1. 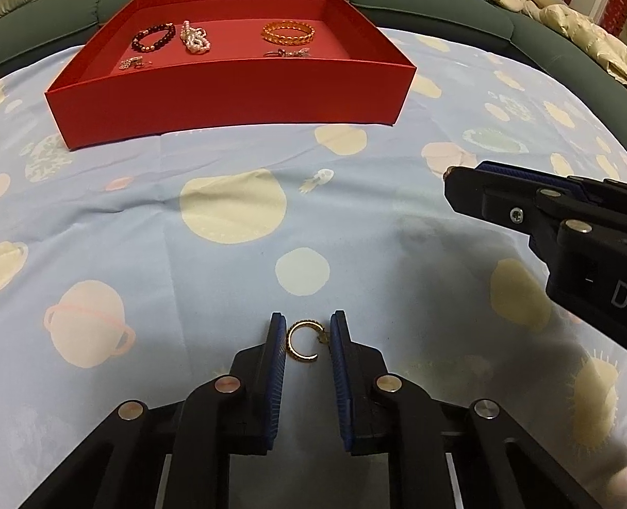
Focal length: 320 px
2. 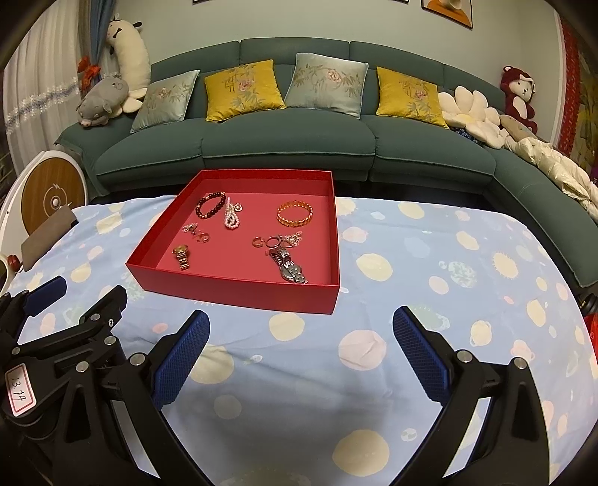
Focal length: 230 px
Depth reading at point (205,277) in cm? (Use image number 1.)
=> 13.5
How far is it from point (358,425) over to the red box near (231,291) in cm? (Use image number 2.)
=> 17.2
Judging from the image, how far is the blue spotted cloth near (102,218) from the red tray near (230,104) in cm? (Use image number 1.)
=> 10.0
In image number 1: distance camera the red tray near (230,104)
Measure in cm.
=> 17.5
